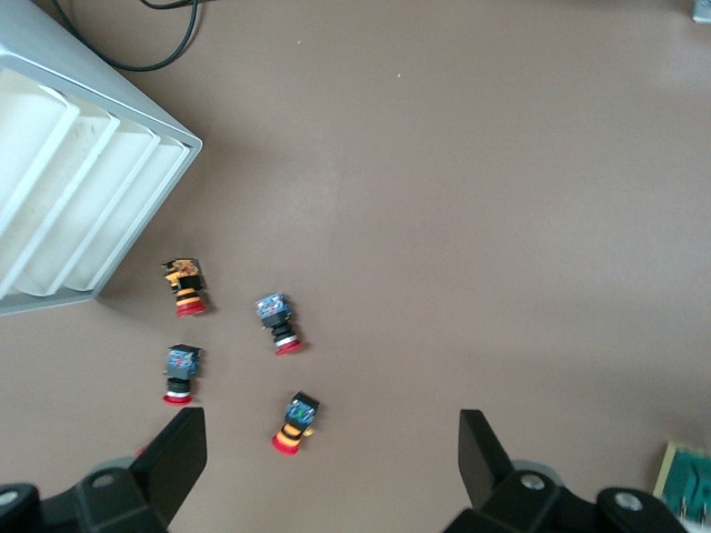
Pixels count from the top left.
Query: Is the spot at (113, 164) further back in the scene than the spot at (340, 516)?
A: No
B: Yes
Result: A
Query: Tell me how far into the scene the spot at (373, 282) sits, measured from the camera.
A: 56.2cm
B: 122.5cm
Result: A
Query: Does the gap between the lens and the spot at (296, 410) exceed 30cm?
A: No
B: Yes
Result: B
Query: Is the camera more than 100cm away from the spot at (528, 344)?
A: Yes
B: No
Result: B
